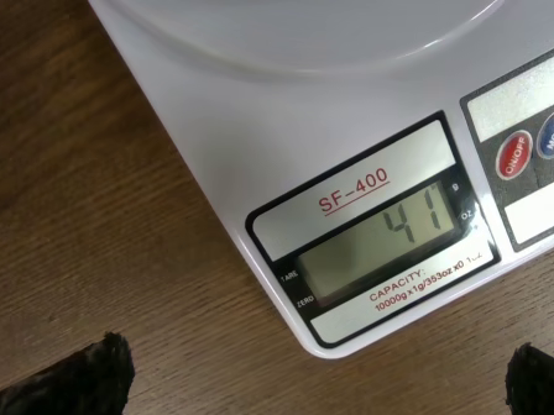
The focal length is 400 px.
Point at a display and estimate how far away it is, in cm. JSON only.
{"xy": [416, 220], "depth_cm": 12.8}
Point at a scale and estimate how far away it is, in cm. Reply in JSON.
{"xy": [413, 136], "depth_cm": 12.0}
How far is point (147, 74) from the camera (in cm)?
11.0
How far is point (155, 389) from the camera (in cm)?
15.4
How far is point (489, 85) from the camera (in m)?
0.118
